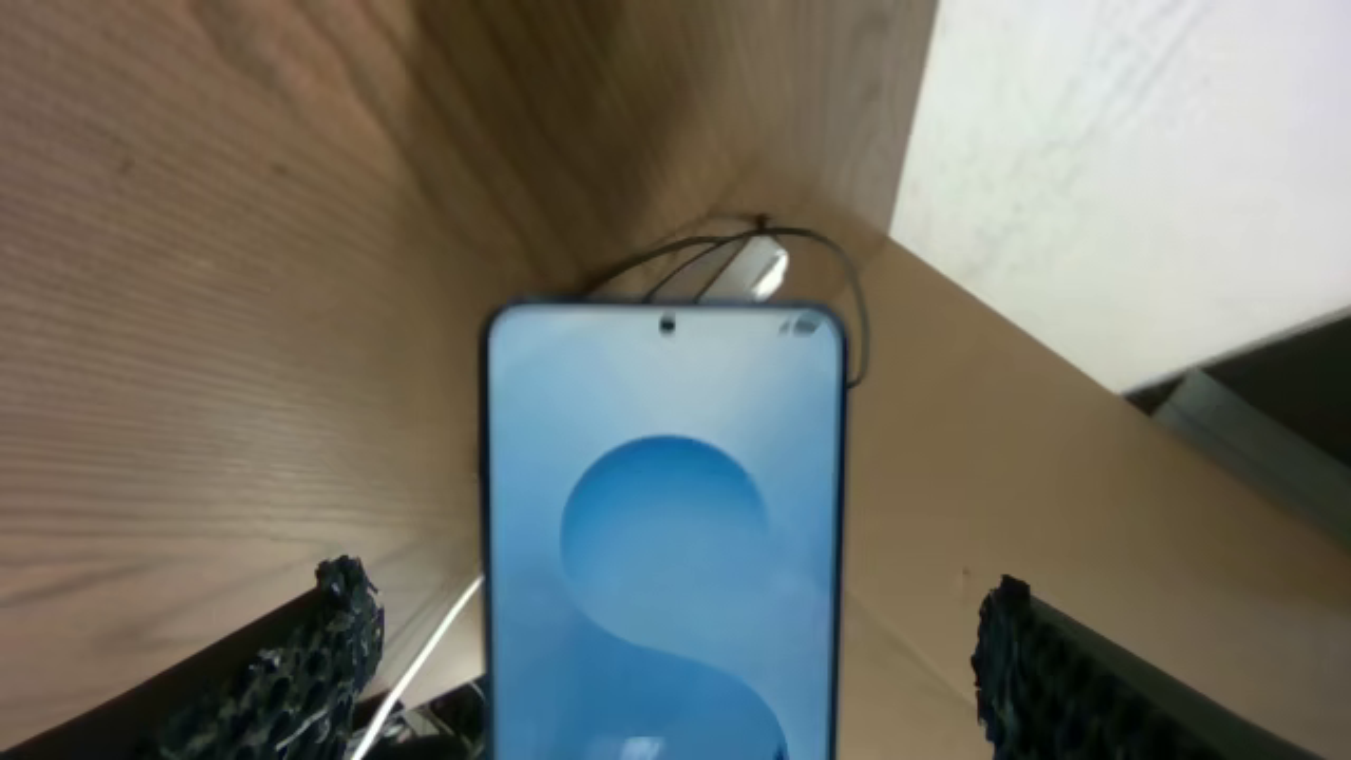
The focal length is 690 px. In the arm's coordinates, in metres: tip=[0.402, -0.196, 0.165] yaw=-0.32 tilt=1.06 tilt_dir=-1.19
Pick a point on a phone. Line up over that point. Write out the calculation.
Phone: pixel (663, 408)
Where the gripper would land: (35, 20)
Error right in the image ≈ 0.030 m
Error up in the image ≈ -0.030 m
Image right, in the arm's axes = (cos(yaw), sin(yaw)) = (cos(-0.32), sin(-0.32)) = (0.949, -0.315)
Image up, in the arm's axes = (-sin(yaw), cos(yaw)) = (0.315, 0.949)
Move = error right × image right + error up × image up = 0.030 × (0.949, -0.315) + (-0.030) × (0.315, 0.949) = (0.019, -0.038) m
Target = tip + move = (0.402, -0.196) + (0.019, -0.038) = (0.421, -0.234) m
Distance to move = √(0.019² + (-0.038)²) = 0.042 m
Lined up before moving (within 0.02 m)? 0.042 ≥ 0.02, so no
